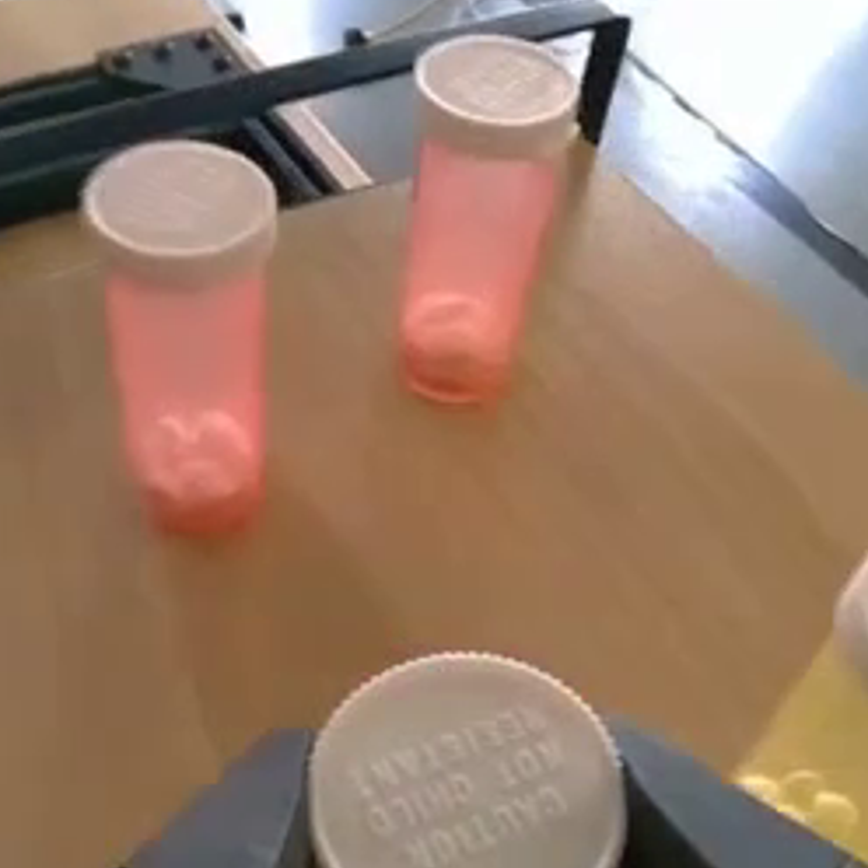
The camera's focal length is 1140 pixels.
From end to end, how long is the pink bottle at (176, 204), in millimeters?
65 millimeters
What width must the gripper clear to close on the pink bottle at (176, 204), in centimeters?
2.4 centimeters
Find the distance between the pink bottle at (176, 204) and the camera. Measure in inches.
6.2 inches
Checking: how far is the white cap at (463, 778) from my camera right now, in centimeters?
9.1 centimeters
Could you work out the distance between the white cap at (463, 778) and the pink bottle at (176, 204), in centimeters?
10.0 centimeters
